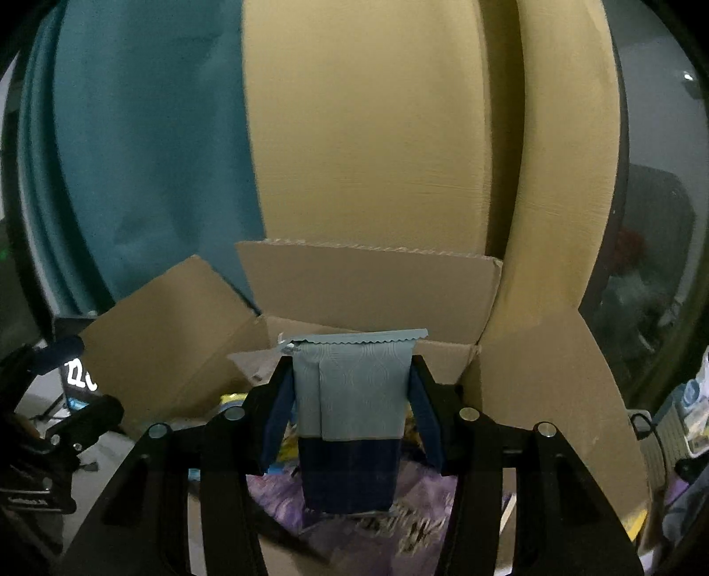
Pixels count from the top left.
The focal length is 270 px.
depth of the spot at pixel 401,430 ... 4.5 inches
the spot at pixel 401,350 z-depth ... 4.3 inches
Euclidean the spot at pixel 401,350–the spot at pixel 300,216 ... 6.7 inches
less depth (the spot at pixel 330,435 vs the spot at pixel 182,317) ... the spot at pixel 330,435
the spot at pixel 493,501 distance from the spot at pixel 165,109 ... 14.4 inches
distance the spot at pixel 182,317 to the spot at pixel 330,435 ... 9.0 inches
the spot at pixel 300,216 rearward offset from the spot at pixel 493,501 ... 7.6 inches
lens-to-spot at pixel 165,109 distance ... 7.5 inches
